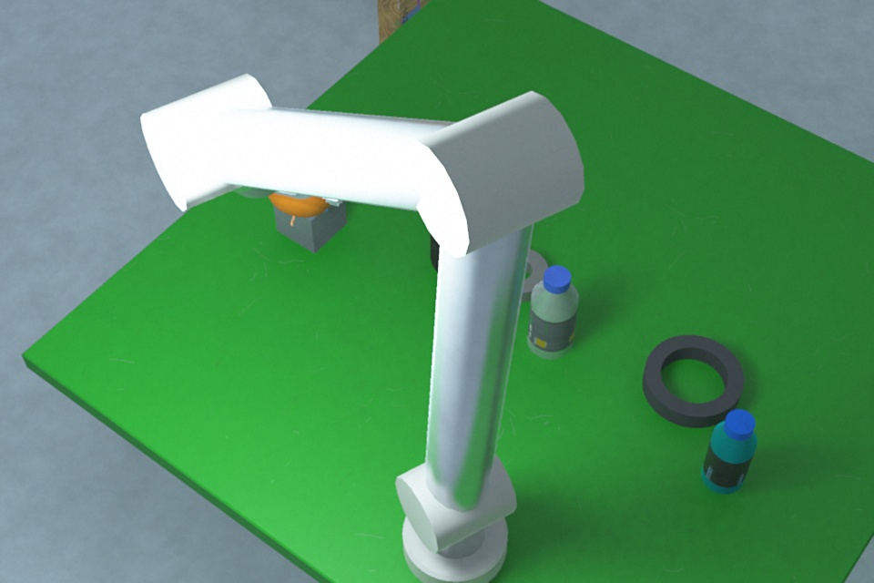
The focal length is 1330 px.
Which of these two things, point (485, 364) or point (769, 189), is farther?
point (769, 189)

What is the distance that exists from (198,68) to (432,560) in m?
2.087

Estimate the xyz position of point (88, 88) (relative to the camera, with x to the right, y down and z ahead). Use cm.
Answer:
(-82.6, -48.1, 315.0)

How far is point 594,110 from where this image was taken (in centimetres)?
179.4

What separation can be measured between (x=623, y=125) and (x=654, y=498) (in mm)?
562

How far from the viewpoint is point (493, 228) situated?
85.9 cm

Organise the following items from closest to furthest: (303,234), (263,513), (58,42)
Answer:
(263,513)
(303,234)
(58,42)

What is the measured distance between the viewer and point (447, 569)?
134.7cm

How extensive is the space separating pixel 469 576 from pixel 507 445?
182mm

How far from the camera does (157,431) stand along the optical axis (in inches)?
58.62

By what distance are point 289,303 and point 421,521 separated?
40.4cm

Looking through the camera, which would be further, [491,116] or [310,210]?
[310,210]

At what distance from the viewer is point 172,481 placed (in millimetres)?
2506

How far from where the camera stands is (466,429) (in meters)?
1.129

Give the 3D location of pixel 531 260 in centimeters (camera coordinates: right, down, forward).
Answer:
(11.4, -3.7, 161.2)

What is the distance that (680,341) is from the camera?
1.532 m

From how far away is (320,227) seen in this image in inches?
63.81
